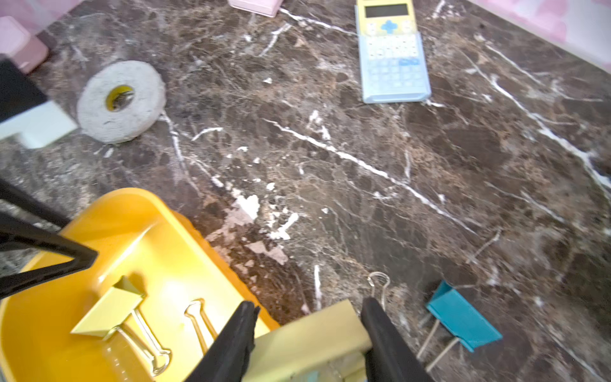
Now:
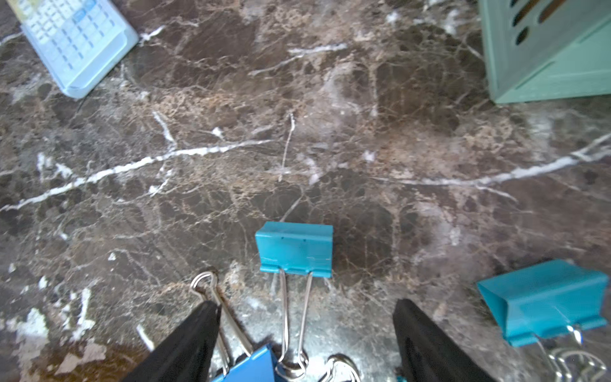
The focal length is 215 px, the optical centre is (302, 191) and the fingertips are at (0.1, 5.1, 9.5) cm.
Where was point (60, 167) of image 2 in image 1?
[324, 130]
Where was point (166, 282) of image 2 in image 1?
[351, 256]
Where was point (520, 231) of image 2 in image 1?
out of view
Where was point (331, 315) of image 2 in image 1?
[451, 374]
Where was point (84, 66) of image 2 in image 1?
[389, 92]
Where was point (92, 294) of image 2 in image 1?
[298, 221]
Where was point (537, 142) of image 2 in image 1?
out of view
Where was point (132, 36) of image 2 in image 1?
[425, 97]
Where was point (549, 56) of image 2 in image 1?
out of view
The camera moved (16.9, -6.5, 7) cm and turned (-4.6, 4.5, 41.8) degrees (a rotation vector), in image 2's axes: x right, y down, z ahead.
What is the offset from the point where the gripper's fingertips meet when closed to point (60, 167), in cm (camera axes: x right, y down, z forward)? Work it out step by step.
Same point in image 1: (324, 130)
Lens distortion: small
Without the rotation = (324, 130) rotated by (4.6, -4.5, -41.8) degrees = (255, 119)
Disparity in x = 255 - 60 = 195 px
Pixels from centre = 255 - 302 = -47 px
Depth = (focal length · move right - pixels from centre · move ahead) / disparity = (215 · 16.9 - (-47) · 7) / 195 = (3633.5 - (-329)) / 195 = 3962.5 / 195 = 20.3 cm
Right of the camera ≈ -23.0 cm
Down from the camera ≈ -2.1 cm
From the fingertips = (right, down, depth) - fingertips = (-23.0, -2.1, 20.3) - (0.1, 5.1, 9.5) = (-23.1, -7.2, 10.8) cm
Is that point where the fingertips would close? no
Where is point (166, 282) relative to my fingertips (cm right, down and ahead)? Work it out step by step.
Same point in image 1: (351, 256)
Lens distortion: small
Without the rotation = (351, 256) rotated by (4.6, -4.5, -41.8) degrees = (358, 196)
Disparity in x = 358 - 166 = 192 px
Pixels from centre = 358 - 302 = 56 px
Depth = (focal length · move right - pixels from centre · move ahead) / disparity = (215 · 16.9 - 56 · 7) / 192 = (3633.5 - 392) / 192 = 3241.5 / 192 = 16.9 cm
Right of the camera ≈ -10.8 cm
Down from the camera ≈ 6.7 cm
From the fingertips = (right, down, depth) - fingertips = (-10.8, 6.7, 16.9) - (0.1, 5.1, 9.5) = (-10.9, 1.6, 7.4) cm
Is that point where the fingertips would close? no
